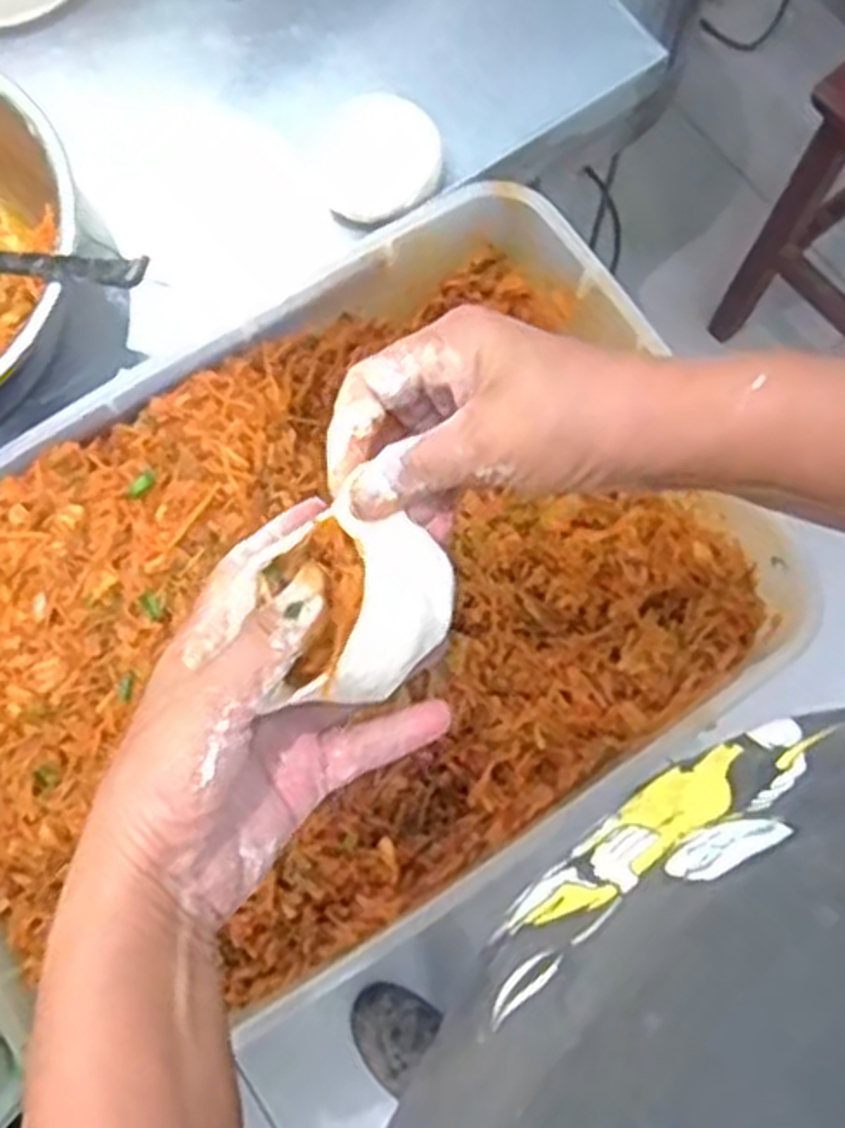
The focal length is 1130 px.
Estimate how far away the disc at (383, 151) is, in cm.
66.6
